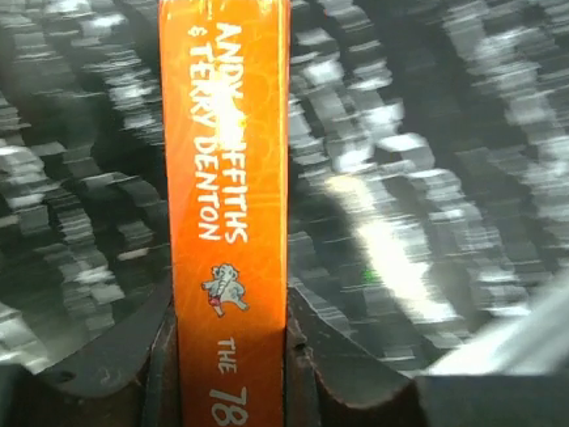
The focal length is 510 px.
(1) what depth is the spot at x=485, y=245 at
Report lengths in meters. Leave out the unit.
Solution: 0.452
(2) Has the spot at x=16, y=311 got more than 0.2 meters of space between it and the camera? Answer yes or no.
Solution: Yes
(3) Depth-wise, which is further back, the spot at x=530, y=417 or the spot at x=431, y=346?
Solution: spot at x=431, y=346
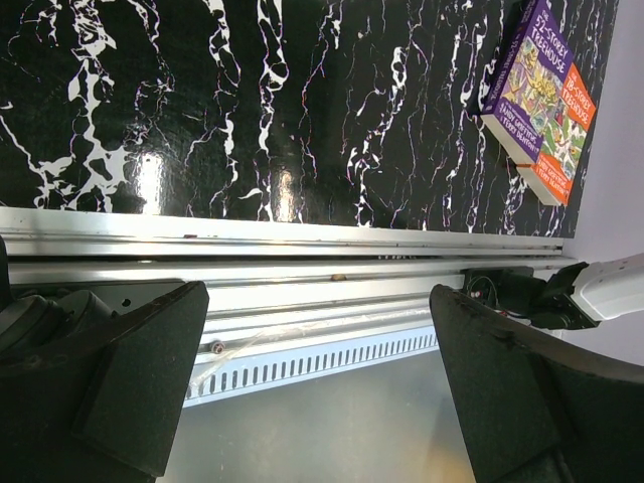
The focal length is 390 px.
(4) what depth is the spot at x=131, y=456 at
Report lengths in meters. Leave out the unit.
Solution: 0.092
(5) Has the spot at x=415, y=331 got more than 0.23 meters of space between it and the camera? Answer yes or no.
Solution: Yes
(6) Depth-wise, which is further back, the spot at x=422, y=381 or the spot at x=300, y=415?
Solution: spot at x=422, y=381
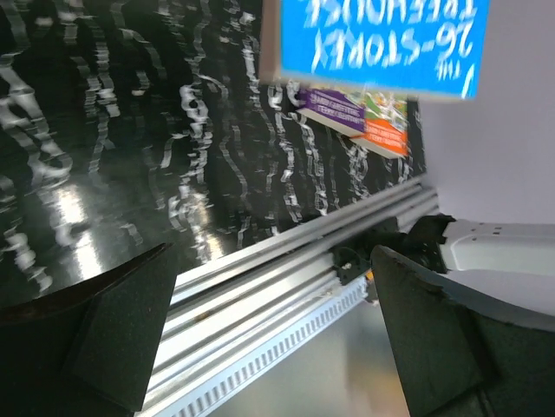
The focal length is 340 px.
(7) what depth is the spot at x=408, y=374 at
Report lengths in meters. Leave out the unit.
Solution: 0.111
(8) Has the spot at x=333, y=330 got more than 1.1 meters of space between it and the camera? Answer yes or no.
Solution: No
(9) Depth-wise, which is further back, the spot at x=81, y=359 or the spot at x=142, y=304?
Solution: spot at x=142, y=304
